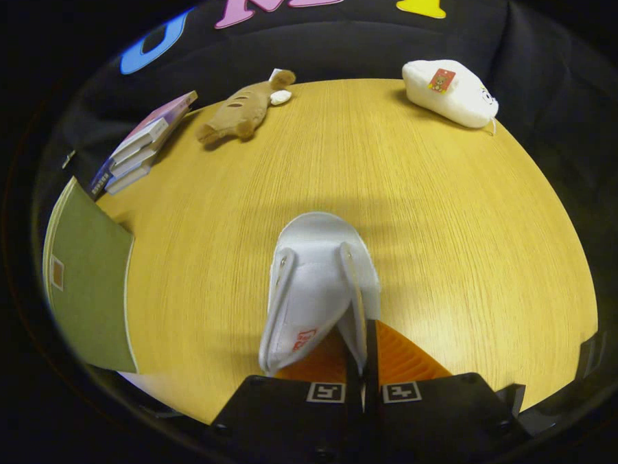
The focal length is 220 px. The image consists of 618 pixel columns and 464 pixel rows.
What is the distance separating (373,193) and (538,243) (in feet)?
0.706

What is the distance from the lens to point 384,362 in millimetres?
83

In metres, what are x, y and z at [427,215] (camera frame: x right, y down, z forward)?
(0.122, -0.020, 0.211)

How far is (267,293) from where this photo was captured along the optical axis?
0.667ft

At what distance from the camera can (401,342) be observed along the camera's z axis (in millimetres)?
100

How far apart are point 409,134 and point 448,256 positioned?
0.225 metres

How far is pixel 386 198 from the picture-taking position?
23.2 cm

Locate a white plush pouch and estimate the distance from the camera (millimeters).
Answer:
(451,93), 228 millimeters

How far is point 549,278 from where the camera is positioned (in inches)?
5.29

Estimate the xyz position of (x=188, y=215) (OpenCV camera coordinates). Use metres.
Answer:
(-0.172, -0.027, 0.286)

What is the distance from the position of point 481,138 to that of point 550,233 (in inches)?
8.41

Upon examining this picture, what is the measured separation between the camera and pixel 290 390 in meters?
0.064

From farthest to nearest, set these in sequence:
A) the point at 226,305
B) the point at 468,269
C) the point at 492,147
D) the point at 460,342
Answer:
the point at 492,147 → the point at 226,305 → the point at 468,269 → the point at 460,342

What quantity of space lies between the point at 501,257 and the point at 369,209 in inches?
6.15

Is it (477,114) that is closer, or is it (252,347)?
(252,347)

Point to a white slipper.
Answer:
(317, 282)

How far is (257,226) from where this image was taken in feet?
0.811

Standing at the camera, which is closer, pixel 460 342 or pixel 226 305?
pixel 460 342

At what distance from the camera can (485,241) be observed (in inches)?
7.10
